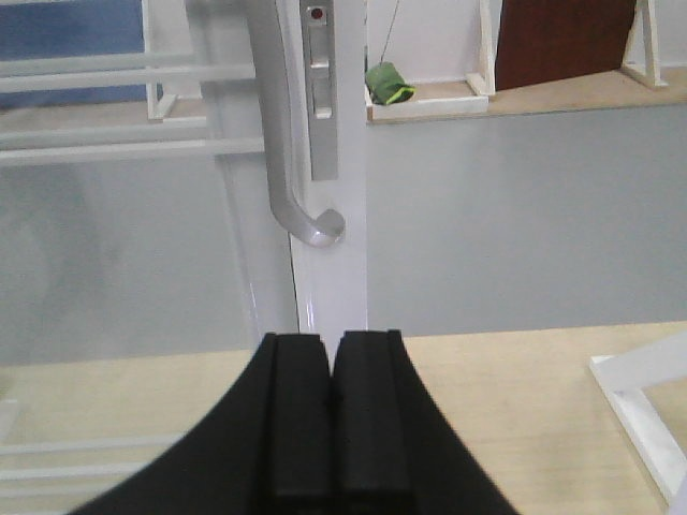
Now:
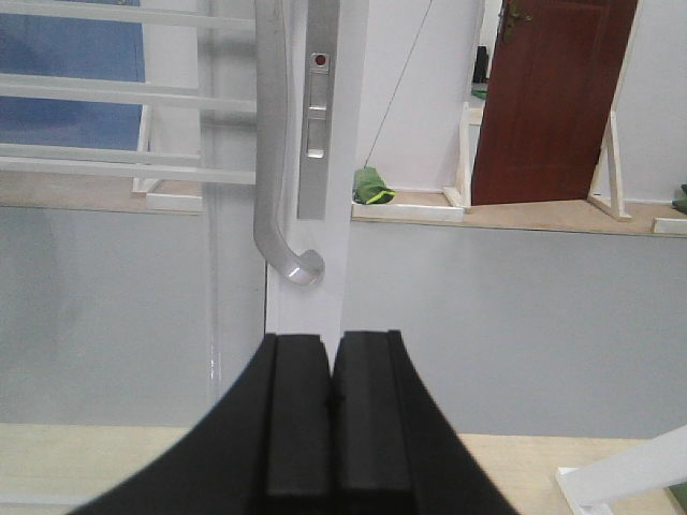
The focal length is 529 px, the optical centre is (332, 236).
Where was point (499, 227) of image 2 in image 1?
[527, 113]
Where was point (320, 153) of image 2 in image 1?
[328, 112]
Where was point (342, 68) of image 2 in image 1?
[342, 19]
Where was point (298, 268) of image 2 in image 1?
[319, 232]
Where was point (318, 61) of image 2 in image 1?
[314, 15]
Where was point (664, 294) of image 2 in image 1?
out of view
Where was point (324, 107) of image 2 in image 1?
[327, 64]
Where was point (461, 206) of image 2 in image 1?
[485, 94]
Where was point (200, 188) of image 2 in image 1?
[210, 160]
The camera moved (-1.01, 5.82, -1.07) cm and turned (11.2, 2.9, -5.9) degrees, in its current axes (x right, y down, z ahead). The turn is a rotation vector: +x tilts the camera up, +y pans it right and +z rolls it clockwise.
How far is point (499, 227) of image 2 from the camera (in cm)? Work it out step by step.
Same point in image 1: (527, 113)
Lens distortion: small
Without the rotation = (527, 113) rotated by (-11.2, -2.9, 5.9) degrees = (499, 238)
Disparity in y = 238 − 227 = 11 px
Pixels from centre = 238 − 236 = 2 px
Depth = (focal length × move down − pixels from centre × move ahead) ÷ disparity = (529 × 5.82 − 2 × (-1.07)) ÷ 11 = (3078.78 − (-2.14)) ÷ 11 = 3080.92 ÷ 11 = 280.1 cm
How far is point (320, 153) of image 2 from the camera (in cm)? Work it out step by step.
Same point in image 1: (328, 112)
Lens distortion: small
Without the rotation = (328, 112) rotated by (-11.2, -2.9, 5.9) degrees = (309, 216)
Disparity in y = 216 − 153 = 63 px
Pixels from centre = 216 − 236 = -20 px
Depth = (focal length × move down − pixels from centre × move ahead) ÷ disparity = (529 × 5.82 − (-20) × (-1.07)) ÷ 63 = (3078.78 − 21.4) ÷ 63 = 3057.38 ÷ 63 = 48.5 cm
